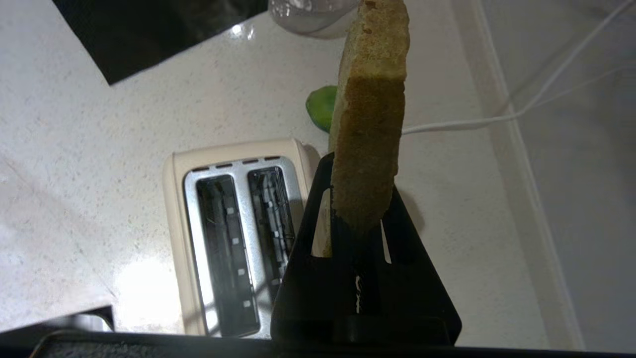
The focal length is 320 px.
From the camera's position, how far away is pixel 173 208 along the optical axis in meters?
0.255

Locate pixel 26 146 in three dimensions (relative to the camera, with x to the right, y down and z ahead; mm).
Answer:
(-347, -39, 376)

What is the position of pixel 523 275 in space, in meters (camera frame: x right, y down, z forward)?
(0.329, 0.153, 0.509)

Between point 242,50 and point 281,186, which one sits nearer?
point 281,186

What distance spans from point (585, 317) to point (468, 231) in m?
0.203

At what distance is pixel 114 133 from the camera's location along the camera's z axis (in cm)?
40.0

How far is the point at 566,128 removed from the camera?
43.9 centimetres

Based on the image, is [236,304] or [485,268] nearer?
[236,304]

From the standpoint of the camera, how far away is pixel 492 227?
20.23 inches

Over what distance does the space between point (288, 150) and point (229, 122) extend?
7.52 inches

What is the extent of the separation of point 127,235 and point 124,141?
11.8 cm

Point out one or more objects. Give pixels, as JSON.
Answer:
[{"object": "bread", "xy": [369, 114]}]

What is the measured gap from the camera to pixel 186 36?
44.1 centimetres

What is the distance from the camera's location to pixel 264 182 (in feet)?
0.894

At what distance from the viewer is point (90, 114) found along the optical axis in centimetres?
39.8

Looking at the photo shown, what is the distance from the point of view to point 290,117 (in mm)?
457

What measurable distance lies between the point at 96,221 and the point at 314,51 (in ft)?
1.220
